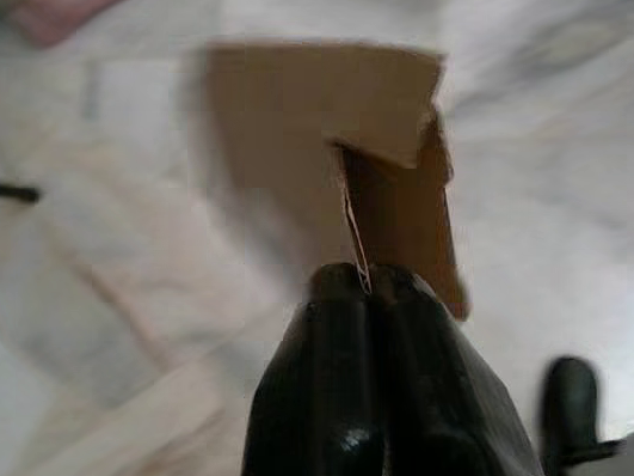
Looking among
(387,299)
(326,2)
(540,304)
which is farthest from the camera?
(326,2)

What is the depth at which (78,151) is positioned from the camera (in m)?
0.806

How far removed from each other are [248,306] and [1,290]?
0.432 m

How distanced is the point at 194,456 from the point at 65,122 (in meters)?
0.568

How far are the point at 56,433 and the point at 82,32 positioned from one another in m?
0.650

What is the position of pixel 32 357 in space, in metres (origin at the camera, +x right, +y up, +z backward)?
(-0.451, -0.189, -0.777)

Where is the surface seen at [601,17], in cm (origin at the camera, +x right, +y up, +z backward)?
(44.5, 34.5, -75.9)

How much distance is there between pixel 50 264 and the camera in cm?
79.3

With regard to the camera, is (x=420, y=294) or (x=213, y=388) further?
(x=213, y=388)

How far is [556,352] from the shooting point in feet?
1.964

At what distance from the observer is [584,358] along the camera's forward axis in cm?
59.5

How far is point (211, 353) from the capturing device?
0.692 metres

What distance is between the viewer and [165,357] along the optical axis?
71.2 centimetres

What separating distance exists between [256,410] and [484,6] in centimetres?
84.9

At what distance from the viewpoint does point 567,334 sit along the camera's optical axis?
1.974ft

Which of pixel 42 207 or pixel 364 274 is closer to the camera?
pixel 364 274

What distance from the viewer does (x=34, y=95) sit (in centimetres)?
82.6

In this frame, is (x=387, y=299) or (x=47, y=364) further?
(x=47, y=364)

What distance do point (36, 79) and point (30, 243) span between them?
27.6cm

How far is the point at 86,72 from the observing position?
819 mm

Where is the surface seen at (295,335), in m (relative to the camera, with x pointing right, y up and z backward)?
(-0.003, -0.014, -0.071)

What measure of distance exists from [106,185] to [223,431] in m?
0.428

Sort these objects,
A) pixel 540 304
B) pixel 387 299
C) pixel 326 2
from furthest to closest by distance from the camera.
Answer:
pixel 326 2, pixel 540 304, pixel 387 299
